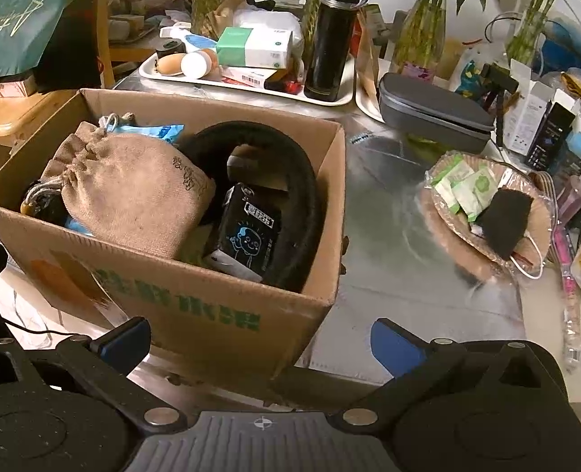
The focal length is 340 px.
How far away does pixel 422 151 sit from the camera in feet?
1.805

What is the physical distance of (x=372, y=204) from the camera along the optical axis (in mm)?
460

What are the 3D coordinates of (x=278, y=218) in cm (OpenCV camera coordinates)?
(-1.1, -1.6, 29.8)

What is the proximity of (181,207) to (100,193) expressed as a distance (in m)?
0.063

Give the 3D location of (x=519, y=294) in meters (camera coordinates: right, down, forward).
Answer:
(0.330, 0.081, 0.400)

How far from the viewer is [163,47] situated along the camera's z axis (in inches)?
23.05

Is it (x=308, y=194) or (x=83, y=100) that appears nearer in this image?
(x=308, y=194)

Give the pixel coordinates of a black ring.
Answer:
(302, 206)

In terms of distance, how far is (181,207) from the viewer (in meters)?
0.230

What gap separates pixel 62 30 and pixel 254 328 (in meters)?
0.874

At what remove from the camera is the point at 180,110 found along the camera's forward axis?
0.903 ft

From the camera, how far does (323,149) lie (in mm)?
283

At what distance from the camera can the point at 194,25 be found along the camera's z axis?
645mm

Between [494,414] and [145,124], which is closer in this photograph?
[494,414]

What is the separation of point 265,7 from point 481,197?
0.792m

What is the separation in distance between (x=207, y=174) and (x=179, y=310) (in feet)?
0.415

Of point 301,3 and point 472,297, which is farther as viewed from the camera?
point 301,3

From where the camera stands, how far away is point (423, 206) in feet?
1.546
